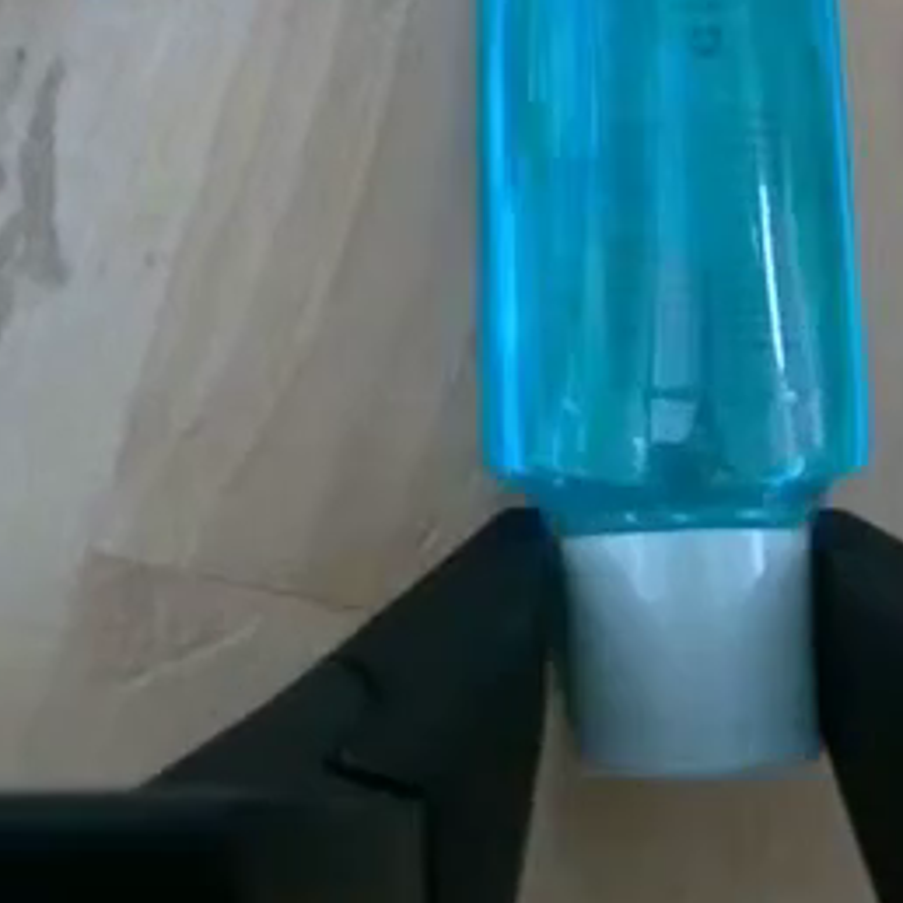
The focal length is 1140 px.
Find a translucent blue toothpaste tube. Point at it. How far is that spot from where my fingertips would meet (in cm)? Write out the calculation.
Where the fingertips would meet: pixel (667, 549), depth ≈ 11.0 cm
Translucent blue toothpaste tube: pixel (666, 166), depth ≈ 9.5 cm
Forward = object depth - fingertip depth = 9.5 - 11.0 = -1.5 cm
Right of the fingertips ≈ -0.1 cm
Down from the fingertips ≈ -3.5 cm
Straight-line distance = sqrt(forward^2 + right^2 + down^2) = sqrt((-1.5)^2 + (-0.1)^2 + (-3.5)^2) = 3.8 cm
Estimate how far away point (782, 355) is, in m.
0.094
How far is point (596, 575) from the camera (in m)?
0.094
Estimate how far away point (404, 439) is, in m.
0.106
